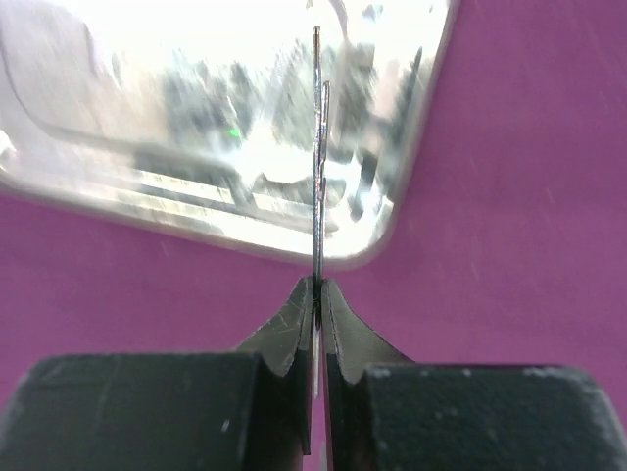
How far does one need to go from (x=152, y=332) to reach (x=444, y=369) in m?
0.272

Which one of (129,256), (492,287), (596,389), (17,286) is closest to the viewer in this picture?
(596,389)

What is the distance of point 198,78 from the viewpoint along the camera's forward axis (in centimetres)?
18.0

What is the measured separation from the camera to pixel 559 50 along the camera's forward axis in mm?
153

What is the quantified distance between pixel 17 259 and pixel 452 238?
277 millimetres

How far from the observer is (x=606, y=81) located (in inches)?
6.10

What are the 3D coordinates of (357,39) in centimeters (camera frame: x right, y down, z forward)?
(1.5, -8.5, 16.2)

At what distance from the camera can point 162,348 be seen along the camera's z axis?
10.77 inches

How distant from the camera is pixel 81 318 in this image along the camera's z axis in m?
0.273

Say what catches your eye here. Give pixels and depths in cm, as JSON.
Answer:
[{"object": "slim instrument", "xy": [318, 147], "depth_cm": 18.6}]

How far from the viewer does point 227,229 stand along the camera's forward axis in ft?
0.704

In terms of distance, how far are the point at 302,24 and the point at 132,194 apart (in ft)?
0.422

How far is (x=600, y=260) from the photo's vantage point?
19.1cm

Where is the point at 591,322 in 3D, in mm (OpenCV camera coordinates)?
(147, 44, 208)

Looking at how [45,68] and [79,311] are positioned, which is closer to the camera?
[45,68]

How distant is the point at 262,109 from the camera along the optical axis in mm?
182

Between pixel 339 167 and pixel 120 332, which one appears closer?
pixel 339 167

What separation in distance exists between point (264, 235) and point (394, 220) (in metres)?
0.071
